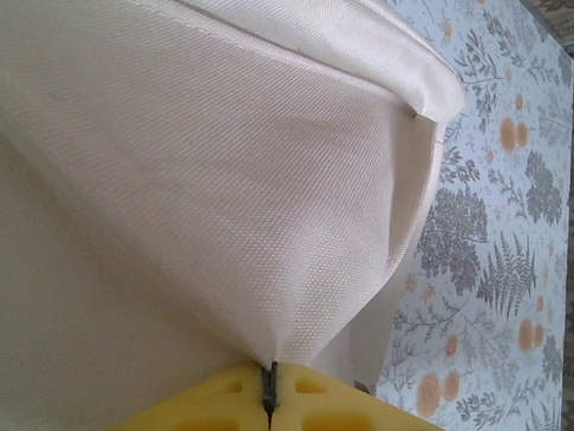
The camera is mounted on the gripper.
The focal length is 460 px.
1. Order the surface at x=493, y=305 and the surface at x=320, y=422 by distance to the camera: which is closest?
surface at x=320, y=422
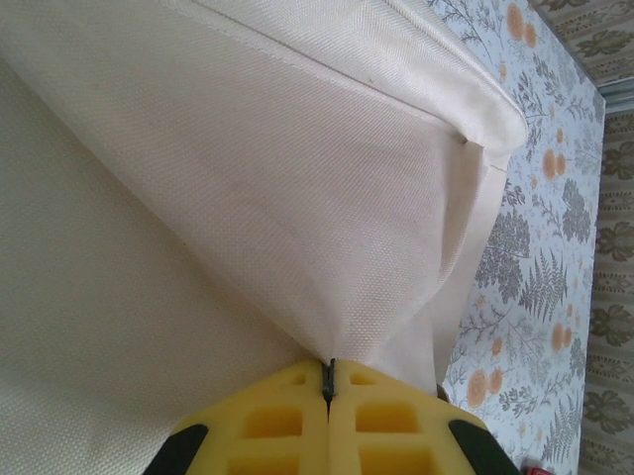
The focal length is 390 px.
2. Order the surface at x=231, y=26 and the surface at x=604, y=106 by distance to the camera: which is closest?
surface at x=231, y=26
